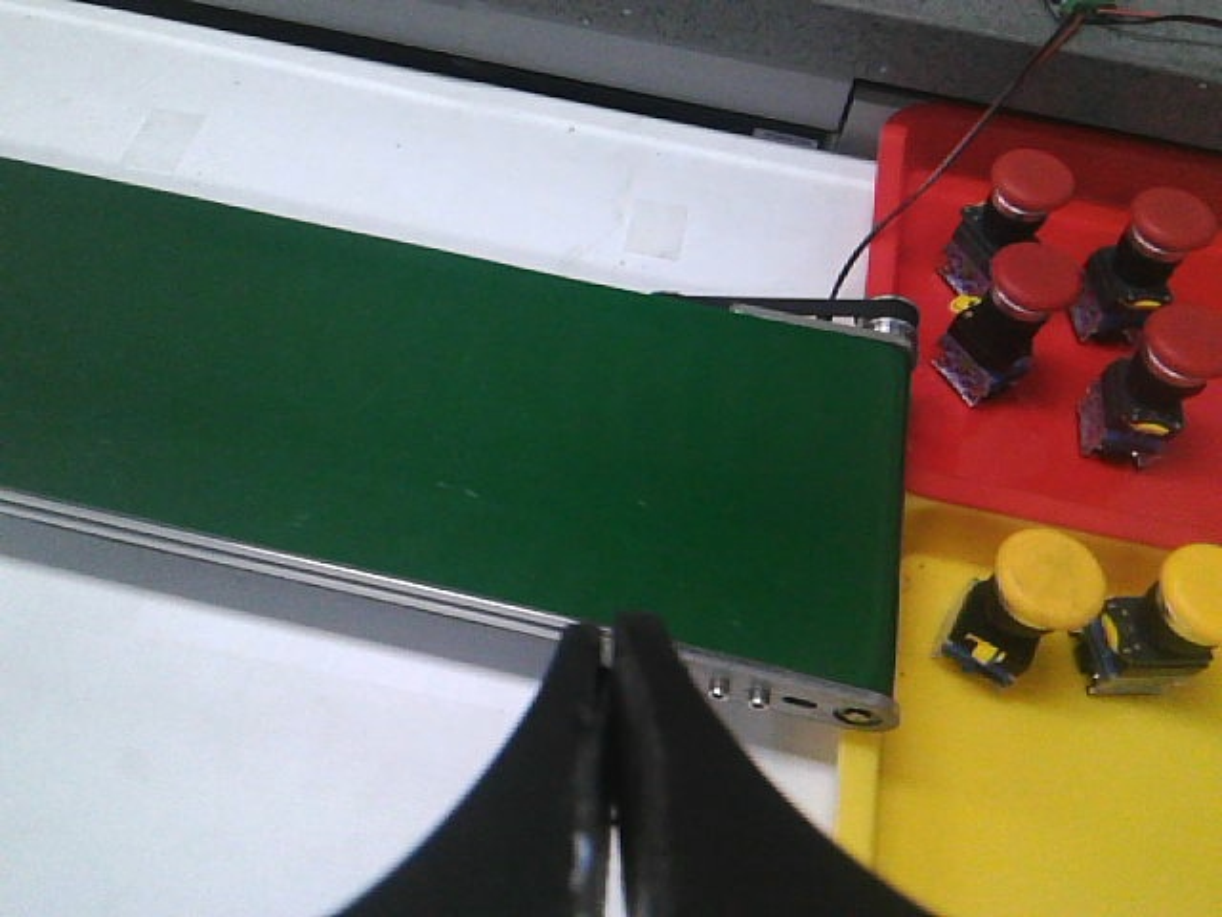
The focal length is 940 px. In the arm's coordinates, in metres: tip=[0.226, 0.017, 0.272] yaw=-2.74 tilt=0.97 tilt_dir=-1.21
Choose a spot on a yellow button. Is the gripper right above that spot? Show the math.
Yellow button: pixel (1051, 581)
Going straight down, the gripper lands: below the picture
Error right in the picture ≈ 0.159 m
Error up in the picture ≈ 0.104 m
Picture right, in the arm's axes = (cos(yaw), sin(yaw)) = (cos(-2.74), sin(-2.74)) = (-0.920, -0.391)
Picture up, in the arm's axes = (-sin(yaw), cos(yaw)) = (0.391, -0.920)
Move = error right * picture right + error up * picture up = 0.159 * (-0.920, -0.391) + 0.104 * (0.391, -0.920) = (-0.106, -0.158) m
Target = tip + move = (0.226, 0.017) + (-0.106, -0.158) = (0.120, -0.141) m
Length of the move = sqrt((-0.106)^2 + (-0.158)^2) = 0.190 m
Lined up (within 0.02 m)? 0.190 >= 0.02, so no
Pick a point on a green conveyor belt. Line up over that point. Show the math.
Green conveyor belt: pixel (579, 449)
Going straight down, the gripper lands: below the picture
Error right in the picture ≈ -0.004 m
Error up in the picture ≈ 0.159 m
Picture right, in the arm's axes = (cos(yaw), sin(yaw)) = (cos(-2.74), sin(-2.74)) = (-0.920, -0.391)
Picture up, in the arm's axes = (-sin(yaw), cos(yaw)) = (0.391, -0.920)
Move = error right * picture right + error up * picture up = -0.004 * (-0.920, -0.391) + 0.159 * (0.391, -0.920) = (0.066, -0.145) m
Target = tip + move = (0.226, 0.017) + (0.066, -0.145) = (0.292, -0.128) m
Length of the move = sqrt(0.066^2 + (-0.145)^2) = 0.159 m
Lined up before the move (within 0.02 m)? 0.159 >= 0.02, so no
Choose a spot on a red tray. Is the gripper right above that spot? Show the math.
Red tray: pixel (1003, 457)
Going straight down, the gripper lands: below the picture
Error right in the picture ≈ 0.196 m
Error up in the picture ≈ 0.204 m
Picture right, in the arm's axes = (cos(yaw), sin(yaw)) = (cos(-2.74), sin(-2.74)) = (-0.920, -0.391)
Picture up, in the arm's axes = (-sin(yaw), cos(yaw)) = (0.391, -0.920)
Move = error right * picture right + error up * picture up = 0.196 * (-0.920, -0.391) + 0.204 * (0.391, -0.920) = (-0.101, -0.264) m
Target = tip + move = (0.226, 0.017) + (-0.101, -0.264) = (0.125, -0.247) m
Length of the move = sqrt((-0.101)^2 + (-0.264)^2) = 0.283 m
Lined up (within 0.02 m)? 0.283 >= 0.02, so no
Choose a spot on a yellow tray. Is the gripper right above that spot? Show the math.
Yellow tray: pixel (1037, 797)
Going straight down, the gripper lands: below the picture
Error right in the picture ≈ 0.173 m
Error up in the picture ≈ 0.052 m
Picture right, in the arm's axes = (cos(yaw), sin(yaw)) = (cos(-2.74), sin(-2.74)) = (-0.920, -0.391)
Picture up, in the arm's axes = (-sin(yaw), cos(yaw)) = (0.391, -0.920)
Move = error right * picture right + error up * picture up = 0.173 * (-0.920, -0.391) + 0.052 * (0.391, -0.920) = (-0.139, -0.115) m
Target = tip + move = (0.226, 0.017) + (-0.139, -0.115) = (0.087, -0.098) m
Length of the move = sqrt((-0.139)^2 + (-0.115)^2) = 0.180 m
Lined up (within 0.02 m)? 0.180 >= 0.02, so no
